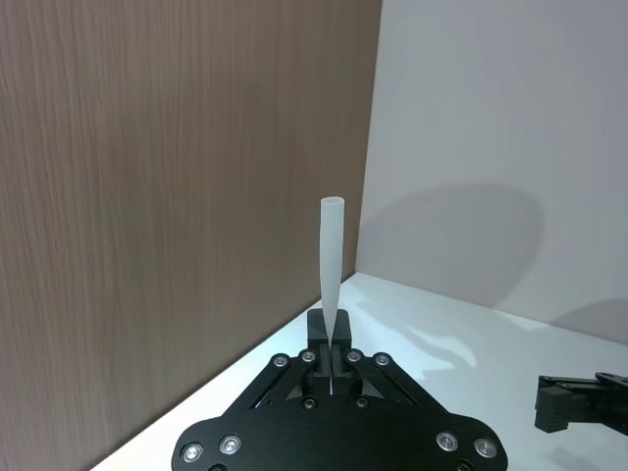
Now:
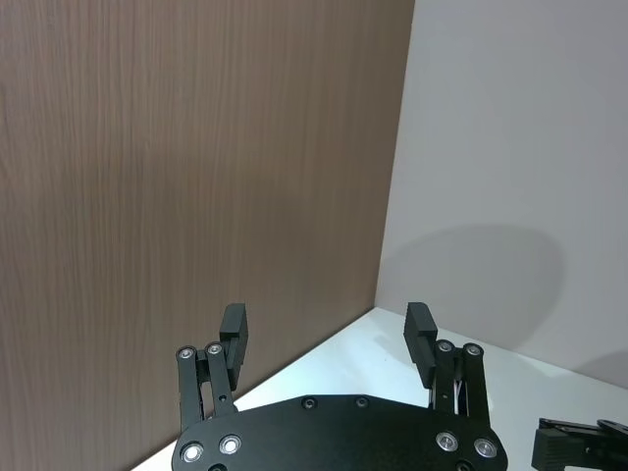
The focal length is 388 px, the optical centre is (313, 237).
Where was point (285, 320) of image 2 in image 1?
[266, 290]
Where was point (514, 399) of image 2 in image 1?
[497, 355]
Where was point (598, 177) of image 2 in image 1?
[577, 130]
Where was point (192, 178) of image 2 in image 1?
[156, 141]
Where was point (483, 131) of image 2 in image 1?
[462, 87]
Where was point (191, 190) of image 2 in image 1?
[156, 155]
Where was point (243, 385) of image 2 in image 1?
[227, 358]
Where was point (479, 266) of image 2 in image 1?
[459, 226]
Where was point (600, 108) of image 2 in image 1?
[580, 58]
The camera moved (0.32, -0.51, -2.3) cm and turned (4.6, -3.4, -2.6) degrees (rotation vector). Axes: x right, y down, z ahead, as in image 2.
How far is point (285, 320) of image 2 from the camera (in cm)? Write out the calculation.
Same point in image 1: (266, 290)
Lens distortion: small
Without the rotation = (266, 290) rotated by (-4.6, 3.4, 2.6) degrees = (286, 320)
Parallax in x = 286 − 285 = 1 px, too small to triangulate
Depth by eye ≈ 58.0 cm
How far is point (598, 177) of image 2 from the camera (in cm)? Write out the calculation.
Same point in image 1: (577, 130)
Lens distortion: small
Without the rotation = (577, 130) rotated by (-4.6, 3.4, 2.6) degrees = (611, 172)
Parallax in x = 611 − 598 = 13 px
Pixels from centre = 611 − 313 = 298 px
Depth = (focal length × move right − pixels from centre × move ahead) ÷ parallax = (388 × 0.32 − 298 × (-2.3)) ÷ 13 = (124.16 − (-685.4)) ÷ 13 = 809.56 ÷ 13 = 62.3 cm
